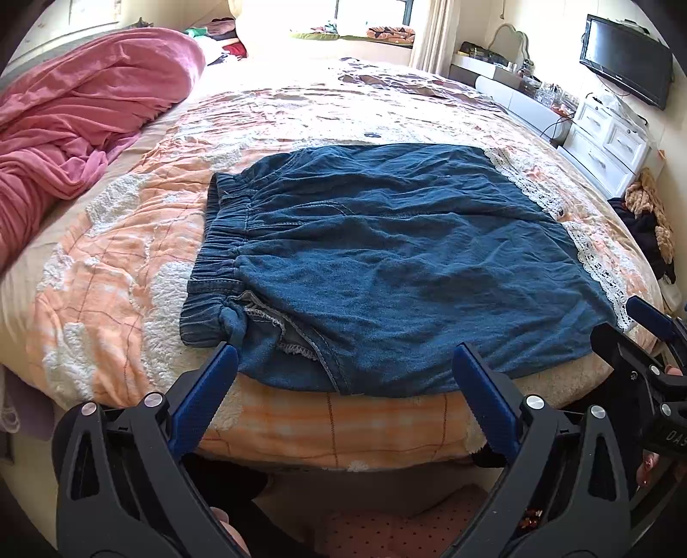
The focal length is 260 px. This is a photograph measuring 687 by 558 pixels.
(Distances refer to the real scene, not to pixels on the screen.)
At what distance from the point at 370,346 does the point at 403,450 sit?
89 mm

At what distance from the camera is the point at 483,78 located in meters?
1.623

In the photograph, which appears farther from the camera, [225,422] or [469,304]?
[469,304]

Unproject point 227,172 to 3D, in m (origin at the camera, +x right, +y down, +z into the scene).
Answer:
(-0.156, -0.136, 0.314)

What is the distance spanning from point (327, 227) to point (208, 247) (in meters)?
0.100

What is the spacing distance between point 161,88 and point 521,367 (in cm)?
93.6

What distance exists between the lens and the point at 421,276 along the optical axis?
198 millimetres

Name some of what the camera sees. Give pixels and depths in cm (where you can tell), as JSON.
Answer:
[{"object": "heaped pink blanket", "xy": [73, 112]}, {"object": "gathered elastic waistband", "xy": [215, 253], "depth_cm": 18.4}, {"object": "blue denim pants", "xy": [387, 266], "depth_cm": 20.1}]

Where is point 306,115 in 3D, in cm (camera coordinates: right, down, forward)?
(-7.7, -33.3, 48.3)

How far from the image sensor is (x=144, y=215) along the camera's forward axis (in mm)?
243

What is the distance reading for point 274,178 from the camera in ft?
0.891

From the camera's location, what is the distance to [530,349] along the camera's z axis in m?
0.167

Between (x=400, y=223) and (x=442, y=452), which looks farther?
(x=400, y=223)

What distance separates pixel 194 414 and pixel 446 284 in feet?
0.611

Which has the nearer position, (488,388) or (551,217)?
(488,388)

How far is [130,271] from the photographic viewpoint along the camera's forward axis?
19.2 centimetres

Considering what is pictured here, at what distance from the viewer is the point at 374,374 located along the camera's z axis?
5.66 inches

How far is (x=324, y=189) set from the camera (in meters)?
0.266
